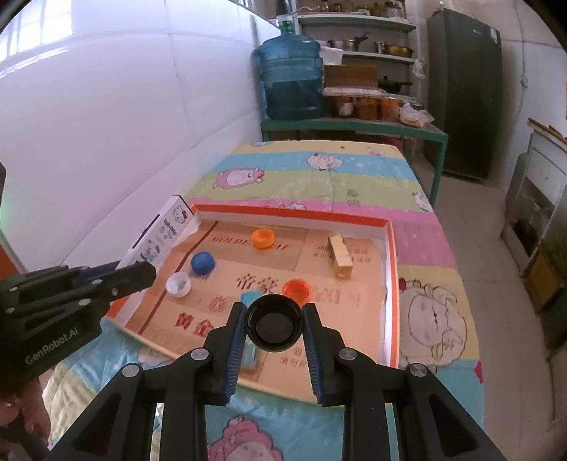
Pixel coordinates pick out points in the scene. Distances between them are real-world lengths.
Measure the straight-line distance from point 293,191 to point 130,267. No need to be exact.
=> Around 13 inches.
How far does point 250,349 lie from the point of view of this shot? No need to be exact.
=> Around 7 inches.
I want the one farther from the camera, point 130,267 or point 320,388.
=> Point 130,267.
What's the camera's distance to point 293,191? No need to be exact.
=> Around 17 inches.
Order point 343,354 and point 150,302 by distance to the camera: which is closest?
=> Point 343,354.
